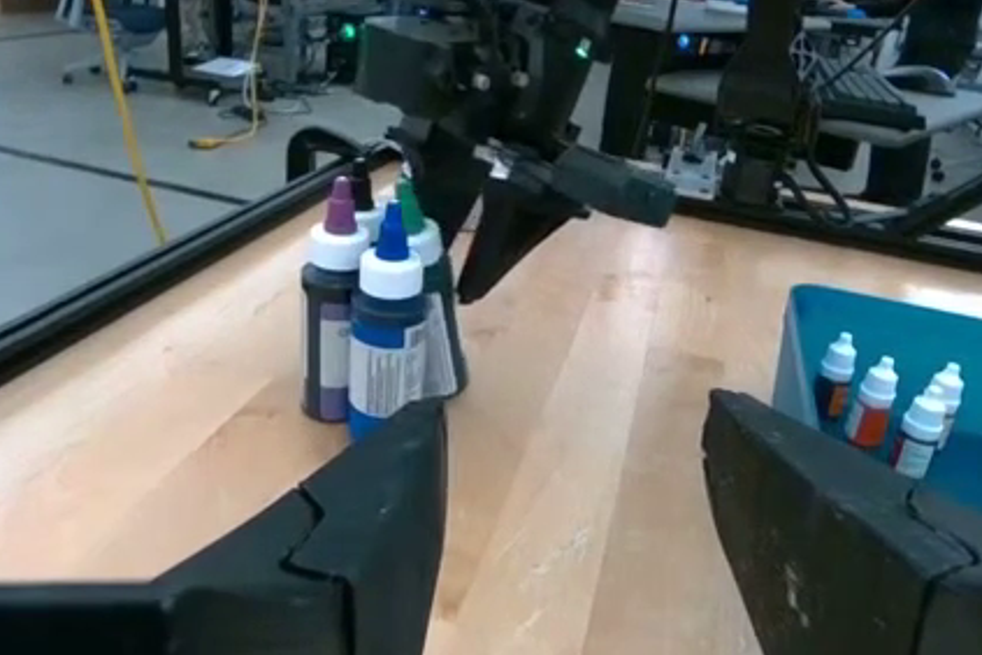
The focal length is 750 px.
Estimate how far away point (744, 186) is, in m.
0.713
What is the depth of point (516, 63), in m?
0.330
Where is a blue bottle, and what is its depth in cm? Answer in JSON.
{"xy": [388, 307], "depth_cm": 32.2}
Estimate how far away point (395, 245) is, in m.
0.320
